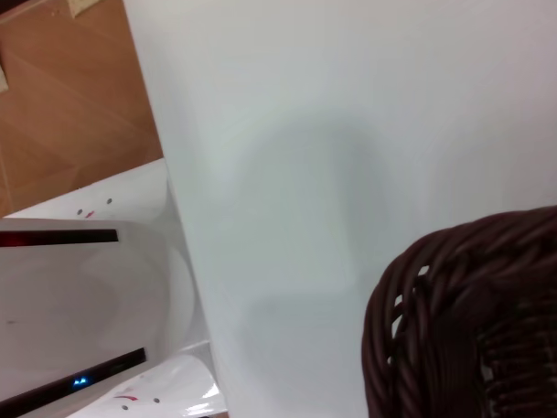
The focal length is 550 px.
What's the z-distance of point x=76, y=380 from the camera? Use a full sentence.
From where the picture was taken, point x=76, y=380 is about 537 millimeters away.
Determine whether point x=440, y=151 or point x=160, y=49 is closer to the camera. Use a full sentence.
Of point x=440, y=151 and point x=160, y=49, nearest the camera position is point x=440, y=151.
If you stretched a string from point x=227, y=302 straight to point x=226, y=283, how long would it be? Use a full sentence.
Measured in 3D, the distance from point x=227, y=302 to point x=226, y=283 is 9 millimeters.
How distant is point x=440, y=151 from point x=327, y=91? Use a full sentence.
The Euclidean distance from point x=327, y=91 to point x=440, y=151 measures 59 millimeters.
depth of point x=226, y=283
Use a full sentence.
Point x=226, y=283 sits 273 millimeters from the camera.
